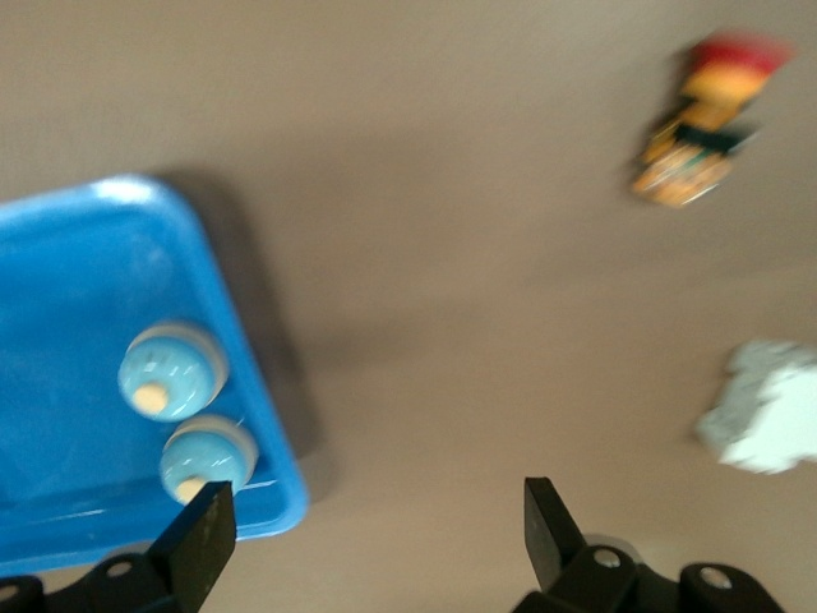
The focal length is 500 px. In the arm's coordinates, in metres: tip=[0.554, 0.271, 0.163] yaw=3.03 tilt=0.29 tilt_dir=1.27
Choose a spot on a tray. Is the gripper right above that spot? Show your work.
Tray: at (276, 492)
Where the gripper would land: (405, 299)
Offset right in the picture ≈ -0.096 m
Offset up in the picture ≈ -0.146 m
Picture right, in the arm's axes = (cos(yaw), sin(yaw)) = (cos(3.03), sin(3.03)) = (-0.994, 0.111)
Picture up, in the arm's axes = (-sin(yaw), cos(yaw)) = (-0.111, -0.994)
Move = offset right · picture right + offset up · picture up = -0.096 · (-0.994, 0.111) + (-0.146) · (-0.111, -0.994) = (0.112, 0.134) m
New position = tip + move = (0.554, 0.271) + (0.112, 0.134) = (0.666, 0.405) m
Length of the move = √(0.112² + 0.134²) = 0.175 m
Lined up (within 0.02 m)? 0.175 ≥ 0.02, so no
